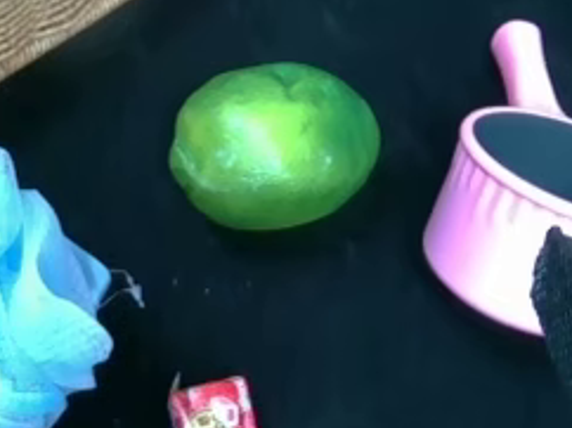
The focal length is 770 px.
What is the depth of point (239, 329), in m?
0.308
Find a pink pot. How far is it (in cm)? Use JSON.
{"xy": [549, 152], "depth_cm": 30.7}
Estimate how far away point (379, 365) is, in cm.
30.9
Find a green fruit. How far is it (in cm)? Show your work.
Pixel: (277, 131)
Edge pixels: (171, 146), (377, 146)
Apparent span = 377 − 171 = 206 px
True span ≈ 7.9 cm
Depth = focal length × true span ÷ apparent span = 770 × 7.9 ÷ 206 = 29.5 cm
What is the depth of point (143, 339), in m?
0.303
